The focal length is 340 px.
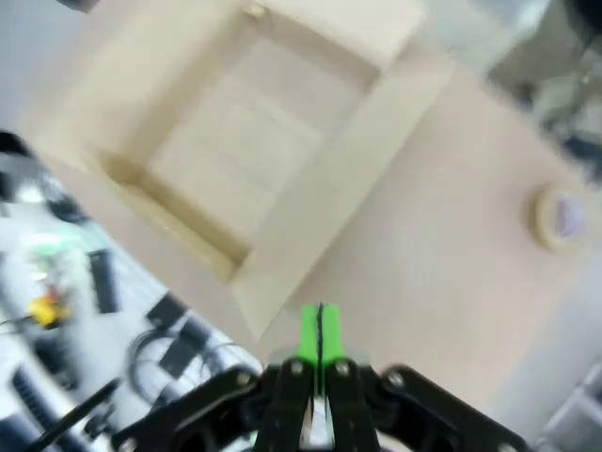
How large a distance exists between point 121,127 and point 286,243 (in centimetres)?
28.8

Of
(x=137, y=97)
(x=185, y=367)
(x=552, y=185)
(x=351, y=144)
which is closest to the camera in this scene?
(x=351, y=144)

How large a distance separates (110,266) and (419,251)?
654 mm

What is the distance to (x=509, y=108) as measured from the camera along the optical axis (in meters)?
0.472

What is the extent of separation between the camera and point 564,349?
44.54 inches

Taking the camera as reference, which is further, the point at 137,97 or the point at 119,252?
the point at 119,252

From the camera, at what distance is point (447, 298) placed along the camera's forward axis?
0.495 m

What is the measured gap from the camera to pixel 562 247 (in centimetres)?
42.5

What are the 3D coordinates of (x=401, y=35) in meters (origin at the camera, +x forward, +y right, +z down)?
(0.370, 0.127, -0.254)

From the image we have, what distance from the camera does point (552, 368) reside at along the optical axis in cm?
113.6

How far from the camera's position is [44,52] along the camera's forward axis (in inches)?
21.85

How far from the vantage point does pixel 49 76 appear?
55.2 cm

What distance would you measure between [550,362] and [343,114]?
1.424 metres

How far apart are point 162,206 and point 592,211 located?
2.522 feet

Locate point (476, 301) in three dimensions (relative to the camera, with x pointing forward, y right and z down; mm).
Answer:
(490, 281, 109)

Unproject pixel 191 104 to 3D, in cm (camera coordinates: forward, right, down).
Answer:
(51.7, -18.4, -21.6)

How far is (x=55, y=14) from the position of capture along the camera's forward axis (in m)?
0.563

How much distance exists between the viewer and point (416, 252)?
19.56 inches

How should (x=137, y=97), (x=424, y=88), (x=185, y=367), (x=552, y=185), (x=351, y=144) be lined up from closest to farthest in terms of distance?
(x=424, y=88) < (x=351, y=144) < (x=137, y=97) < (x=552, y=185) < (x=185, y=367)

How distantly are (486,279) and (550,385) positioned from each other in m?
1.232

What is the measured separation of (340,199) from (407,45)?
349 millimetres

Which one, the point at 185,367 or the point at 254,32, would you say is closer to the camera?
the point at 254,32

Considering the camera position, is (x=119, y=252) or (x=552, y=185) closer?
(x=552, y=185)
